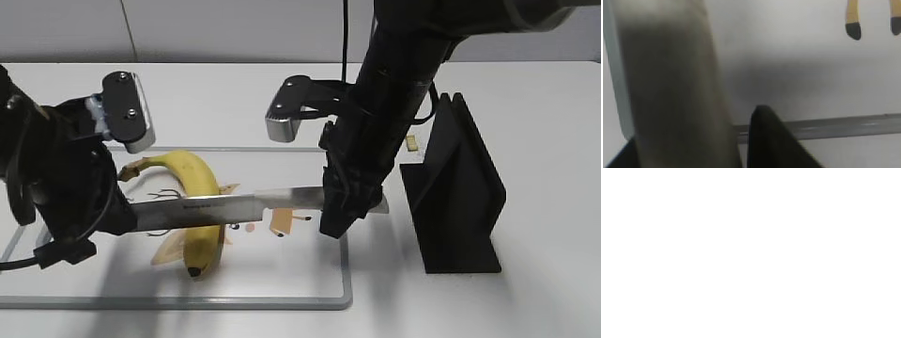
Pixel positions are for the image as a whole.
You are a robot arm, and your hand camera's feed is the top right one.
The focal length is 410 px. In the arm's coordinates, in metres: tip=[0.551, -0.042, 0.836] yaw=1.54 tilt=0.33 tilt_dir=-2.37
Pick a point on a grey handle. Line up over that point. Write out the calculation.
Grey handle: at (658, 23)
Where the gripper would land: (710, 144)
Offset right in the picture ≈ -0.001 m
Offset up in the picture ≈ 0.040 m
Picture right, in the arm's axes = (cos(yaw), sin(yaw)) = (cos(1.54), sin(1.54)) = (0.031, 1.000)
Picture up, in the arm's axes = (-sin(yaw), cos(yaw)) = (-1.000, 0.031)
Move = offset right · picture right + offset up · picture up = -0.001 · (0.031, 1.000) + 0.040 · (-1.000, 0.031) = (-0.040, 0.000) m
Goal = tip + move = (0.551, -0.042) + (-0.040, 0.000) = (0.511, -0.042) m
Distance to move = √((-0.040)² + 0.000²) = 0.040 m
Lined up to begin with (within 0.02 m)? 0.040 ≥ 0.02, so no
